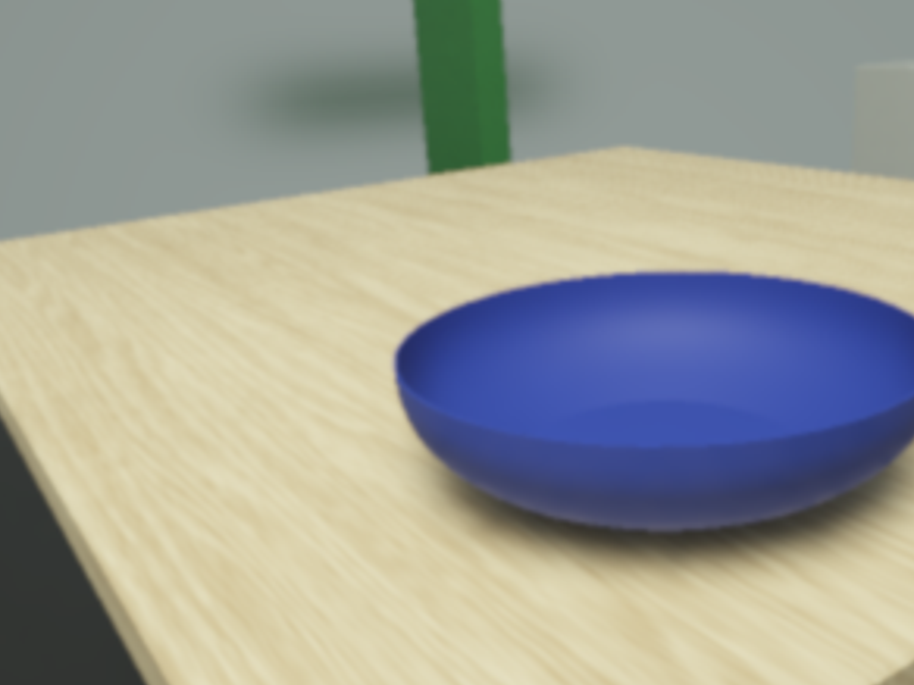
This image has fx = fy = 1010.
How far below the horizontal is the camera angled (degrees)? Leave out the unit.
18

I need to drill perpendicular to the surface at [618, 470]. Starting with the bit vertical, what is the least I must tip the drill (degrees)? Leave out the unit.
84

